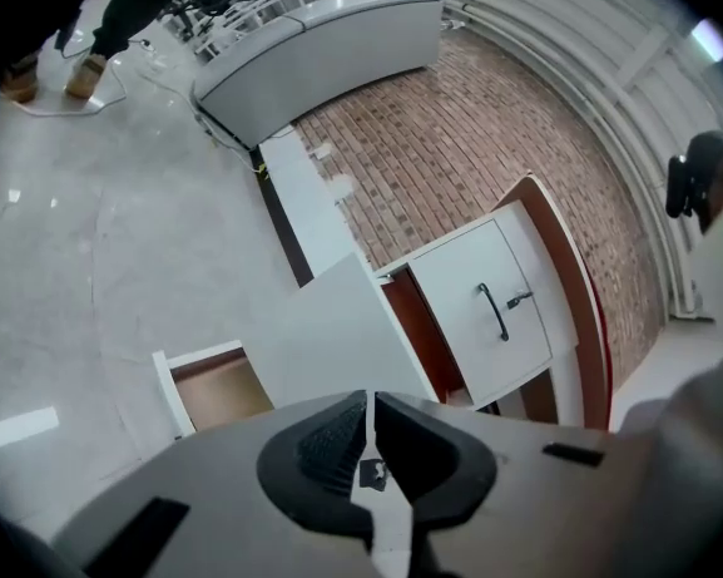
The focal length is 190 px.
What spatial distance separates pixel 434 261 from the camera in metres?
0.32

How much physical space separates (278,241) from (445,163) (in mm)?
970

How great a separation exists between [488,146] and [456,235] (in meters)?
1.03

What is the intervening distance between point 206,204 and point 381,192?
773mm

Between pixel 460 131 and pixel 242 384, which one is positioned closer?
pixel 242 384

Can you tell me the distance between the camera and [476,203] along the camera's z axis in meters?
0.82

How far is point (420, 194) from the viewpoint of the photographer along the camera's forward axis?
876mm

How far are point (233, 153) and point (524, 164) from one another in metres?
1.65

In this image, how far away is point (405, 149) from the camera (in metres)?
0.90

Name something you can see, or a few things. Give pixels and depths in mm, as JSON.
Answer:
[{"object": "drawer", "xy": [209, 386], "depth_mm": 248}]

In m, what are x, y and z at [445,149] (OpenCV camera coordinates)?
(0.448, -0.769, 0.854)

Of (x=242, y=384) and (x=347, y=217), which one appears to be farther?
(x=347, y=217)

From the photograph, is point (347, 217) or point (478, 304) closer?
point (478, 304)

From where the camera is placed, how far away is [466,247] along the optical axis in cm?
30.5

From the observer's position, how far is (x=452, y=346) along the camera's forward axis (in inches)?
11.88

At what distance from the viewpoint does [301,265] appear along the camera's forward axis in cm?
91.6

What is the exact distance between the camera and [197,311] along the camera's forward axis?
1.181 feet

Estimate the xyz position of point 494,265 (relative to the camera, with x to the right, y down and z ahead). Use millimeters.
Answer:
(236, -45, 293)
